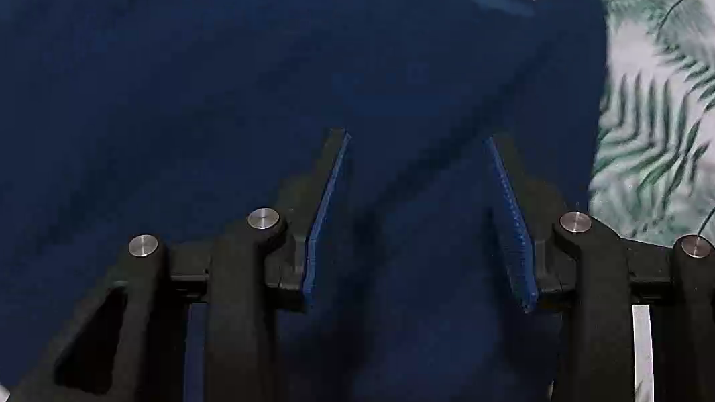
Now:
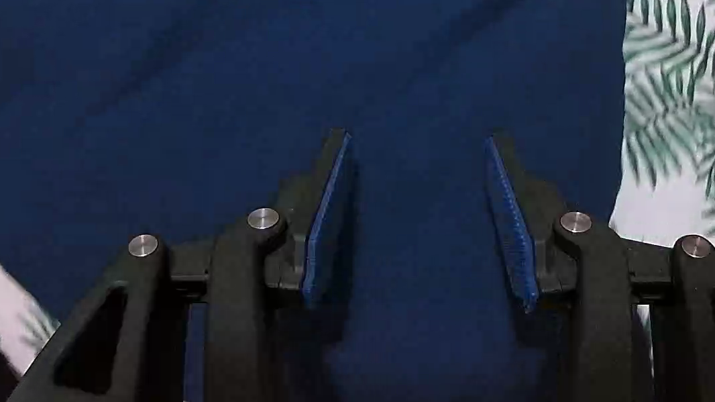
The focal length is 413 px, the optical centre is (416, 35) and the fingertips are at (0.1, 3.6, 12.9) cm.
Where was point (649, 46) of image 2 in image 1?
[624, 152]
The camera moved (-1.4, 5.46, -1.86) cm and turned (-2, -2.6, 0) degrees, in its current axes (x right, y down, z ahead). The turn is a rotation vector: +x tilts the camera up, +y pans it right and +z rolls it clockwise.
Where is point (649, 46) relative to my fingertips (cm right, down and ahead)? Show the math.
Match in image 1: (624, 152)
Lens distortion: too large to triangulate
Depth ≈ 22.7 cm
Right of the camera ≈ 14.4 cm
Down from the camera ≈ 0.7 cm
Offset = (right, down, depth) - fingertips = (14.4, 0.7, 22.7) - (0.1, 3.6, 12.9) = (14.3, -2.9, 9.8) cm
Is that point where the fingertips would close? no
